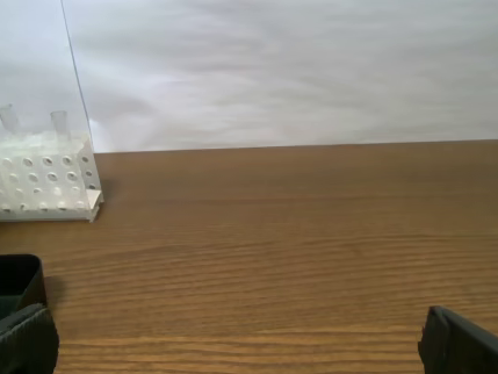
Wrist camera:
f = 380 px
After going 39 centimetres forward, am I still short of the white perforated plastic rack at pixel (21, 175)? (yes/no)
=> No
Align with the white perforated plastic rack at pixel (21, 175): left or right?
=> Left
